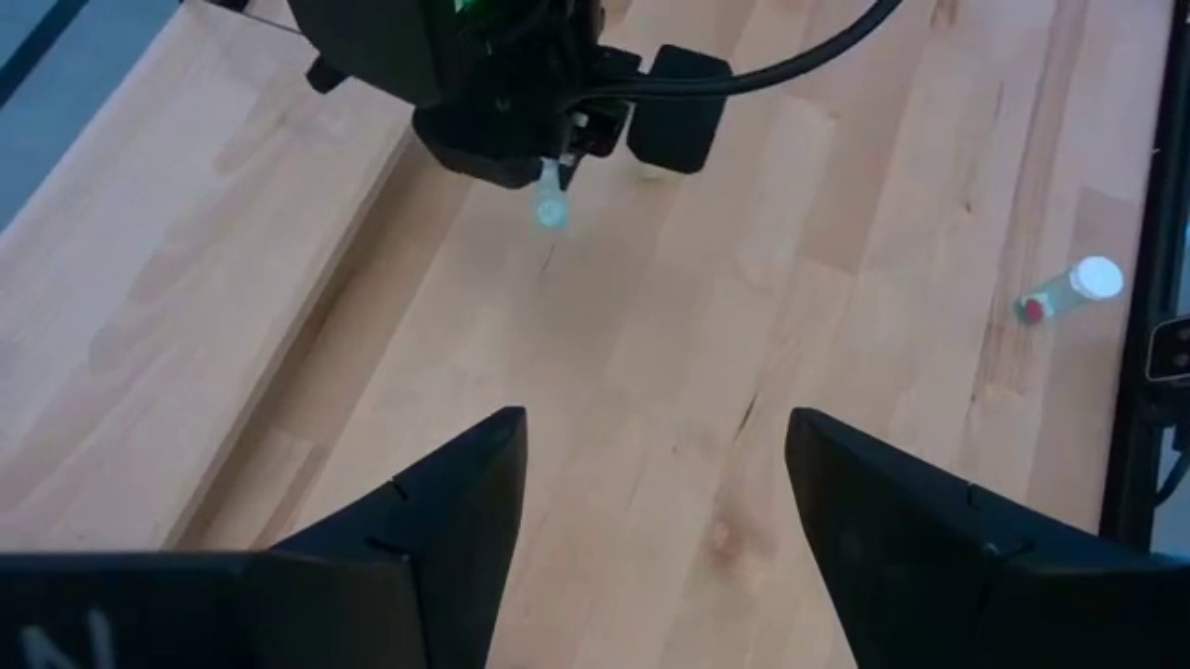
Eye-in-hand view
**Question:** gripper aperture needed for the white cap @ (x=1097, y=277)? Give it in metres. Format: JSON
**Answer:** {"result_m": 0.03}

